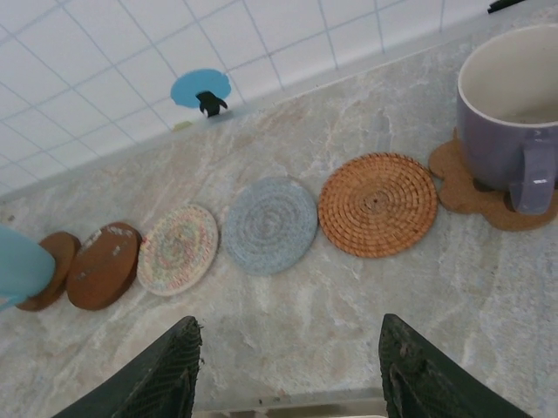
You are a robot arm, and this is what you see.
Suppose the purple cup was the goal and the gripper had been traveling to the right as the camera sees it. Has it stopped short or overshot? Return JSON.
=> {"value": "stopped short"}
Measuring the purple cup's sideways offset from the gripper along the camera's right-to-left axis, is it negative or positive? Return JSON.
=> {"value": "negative"}
